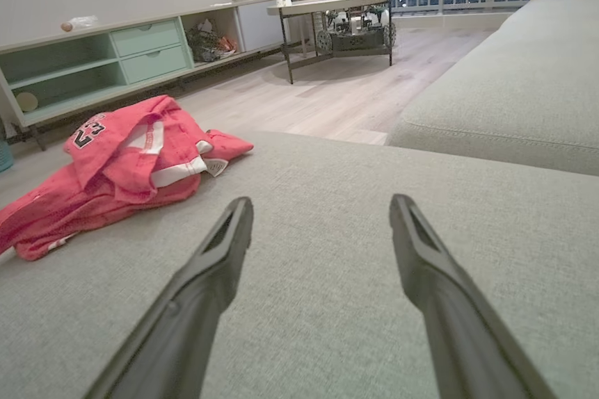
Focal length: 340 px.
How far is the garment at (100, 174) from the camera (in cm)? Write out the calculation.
Physical span ≈ 11.1 cm
Edges: (80, 126), (119, 220)
Apparent span = √((119 - 80)² + (220 - 126)²) = 102 px
Depth = focal length × physical span / apparent span = 340 × 11.1 / 102 = 37.0 cm
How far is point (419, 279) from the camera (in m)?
0.08
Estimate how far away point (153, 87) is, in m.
2.12
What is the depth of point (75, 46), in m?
1.83
